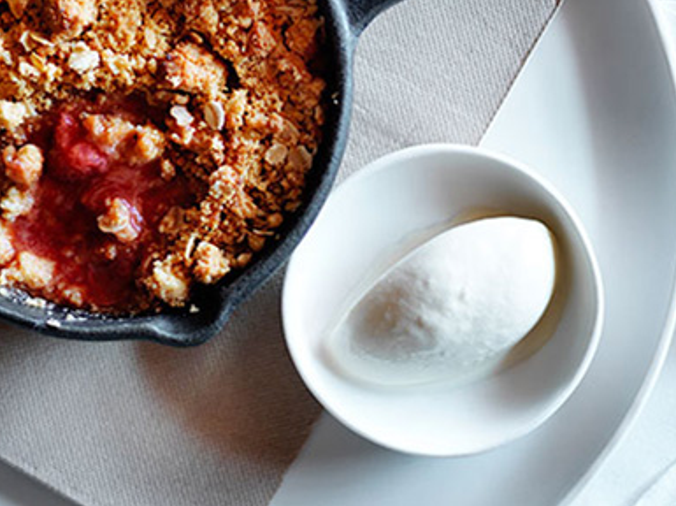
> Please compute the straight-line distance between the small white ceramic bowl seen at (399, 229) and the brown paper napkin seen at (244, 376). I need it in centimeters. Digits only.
6.6
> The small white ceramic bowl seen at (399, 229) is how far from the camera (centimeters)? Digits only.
51.5
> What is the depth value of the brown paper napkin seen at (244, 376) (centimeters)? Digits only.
51.6
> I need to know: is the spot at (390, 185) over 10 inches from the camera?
yes
